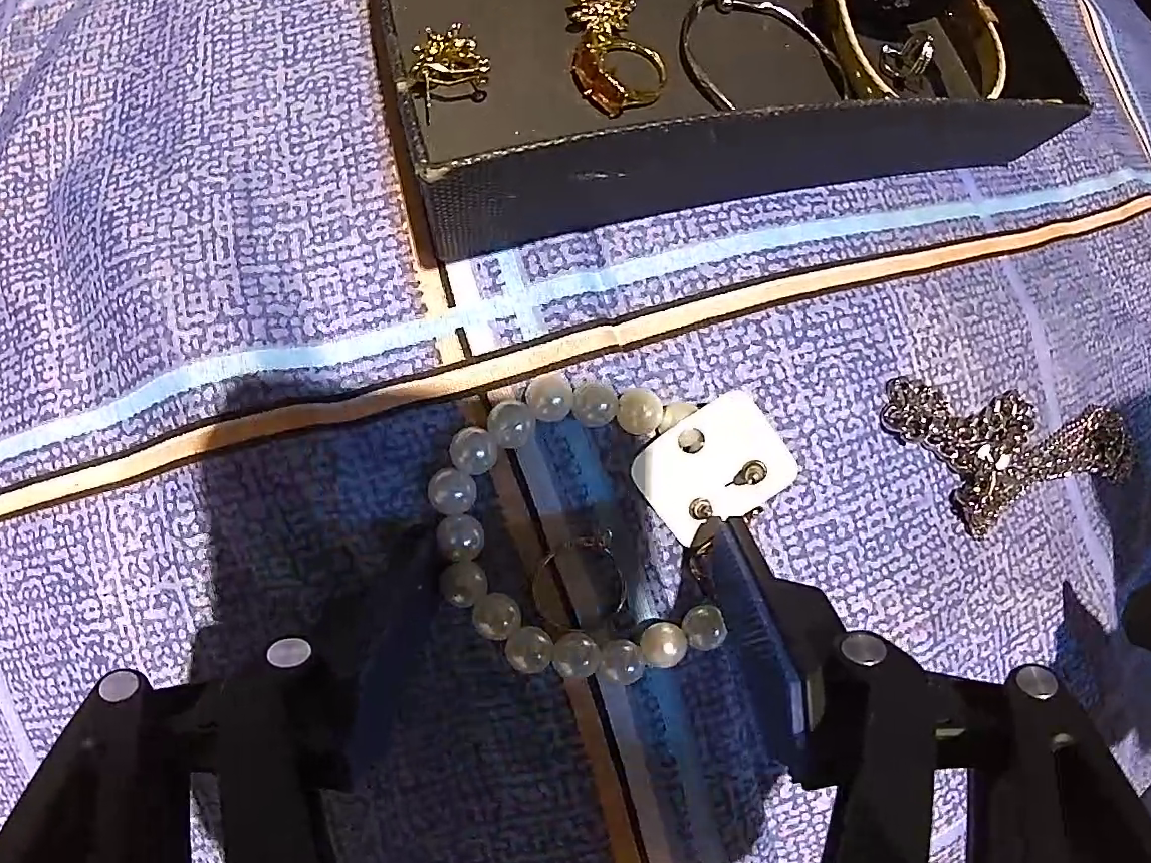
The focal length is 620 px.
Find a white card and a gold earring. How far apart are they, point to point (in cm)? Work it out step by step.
White card: at (717, 466), depth ≈ 12.3 cm
Gold earring: at (448, 67), depth ≈ 13.8 cm
Difference across the image ≈ 11.3 cm
Depth difference = 13.8 - 12.3 = 1.5 cm
Total distance = sqrt(difference across the image^2 + depth difference^2) = sqrt(11.3^2 + 1.5^2) = 11.4 cm
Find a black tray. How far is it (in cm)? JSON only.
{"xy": [722, 165], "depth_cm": 12.7}
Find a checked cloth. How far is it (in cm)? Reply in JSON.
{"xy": [130, 200], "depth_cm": 12.3}
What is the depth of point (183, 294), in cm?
12.2
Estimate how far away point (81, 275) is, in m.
0.118
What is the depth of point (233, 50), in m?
0.136
